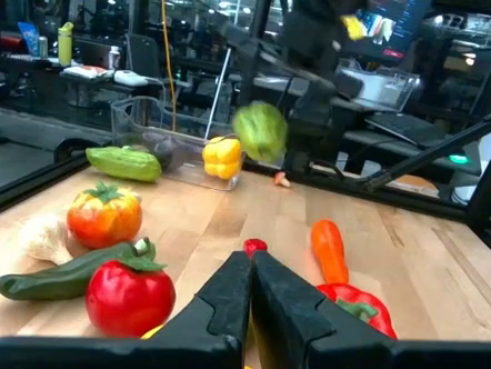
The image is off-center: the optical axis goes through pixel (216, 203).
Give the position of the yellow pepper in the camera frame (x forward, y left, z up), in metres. (0.621, -0.010, 0.078)
